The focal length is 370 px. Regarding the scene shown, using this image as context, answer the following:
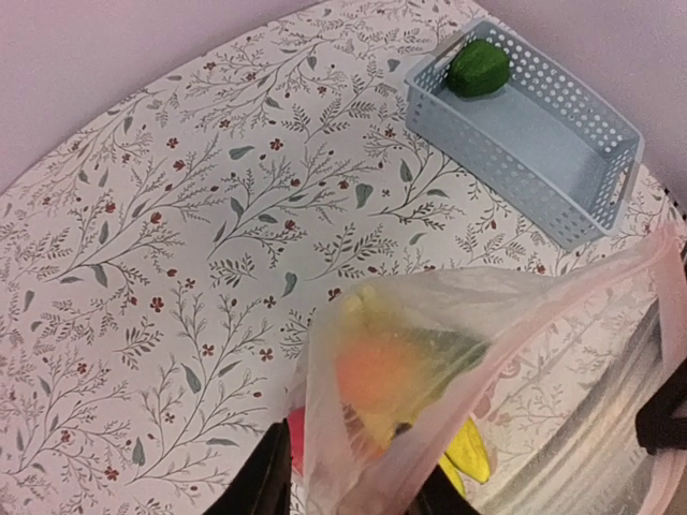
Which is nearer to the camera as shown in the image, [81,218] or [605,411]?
[605,411]

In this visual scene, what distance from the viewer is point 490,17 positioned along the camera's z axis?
0.543 metres

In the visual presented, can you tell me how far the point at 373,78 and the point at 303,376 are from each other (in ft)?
1.299

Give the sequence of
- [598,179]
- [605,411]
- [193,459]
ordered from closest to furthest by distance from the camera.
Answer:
[193,459] < [605,411] < [598,179]

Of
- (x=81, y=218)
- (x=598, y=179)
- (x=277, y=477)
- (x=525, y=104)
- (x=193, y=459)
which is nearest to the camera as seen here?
(x=277, y=477)

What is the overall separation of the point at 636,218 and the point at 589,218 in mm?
206

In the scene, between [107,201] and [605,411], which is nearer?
[605,411]

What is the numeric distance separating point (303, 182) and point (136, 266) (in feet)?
0.717

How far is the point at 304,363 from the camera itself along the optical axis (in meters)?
0.355

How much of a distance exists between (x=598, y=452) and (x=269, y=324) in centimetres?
42.1

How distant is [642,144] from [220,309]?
57.5 cm

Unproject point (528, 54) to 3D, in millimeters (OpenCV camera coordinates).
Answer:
(264, -278, 415)

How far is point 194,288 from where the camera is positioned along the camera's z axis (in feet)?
1.229

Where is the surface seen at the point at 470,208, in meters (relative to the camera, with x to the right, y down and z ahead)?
(0.155, -0.053, 0.413)

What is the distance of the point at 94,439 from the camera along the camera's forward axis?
1.030 ft

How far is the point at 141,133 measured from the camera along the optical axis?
1.436 ft

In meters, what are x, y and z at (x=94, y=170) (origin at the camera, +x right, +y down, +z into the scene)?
(-0.338, -0.115, 0.419)

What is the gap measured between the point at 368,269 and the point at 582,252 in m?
0.282

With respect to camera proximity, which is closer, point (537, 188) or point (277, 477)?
point (277, 477)

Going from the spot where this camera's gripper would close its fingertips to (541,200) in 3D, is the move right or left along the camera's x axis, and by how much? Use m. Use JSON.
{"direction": "right", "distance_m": 0.223}

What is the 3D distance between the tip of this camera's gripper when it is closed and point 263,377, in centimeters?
27.6

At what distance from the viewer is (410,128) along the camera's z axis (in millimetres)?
440

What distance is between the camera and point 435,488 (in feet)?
0.202

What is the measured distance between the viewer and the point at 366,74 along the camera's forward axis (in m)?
0.476

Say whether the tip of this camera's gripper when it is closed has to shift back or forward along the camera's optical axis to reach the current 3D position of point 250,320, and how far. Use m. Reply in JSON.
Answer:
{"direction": "forward", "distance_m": 0.272}

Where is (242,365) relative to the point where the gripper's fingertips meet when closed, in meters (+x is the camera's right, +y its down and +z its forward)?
(-0.100, 0.062, 0.257)

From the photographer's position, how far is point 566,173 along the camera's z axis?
434 mm
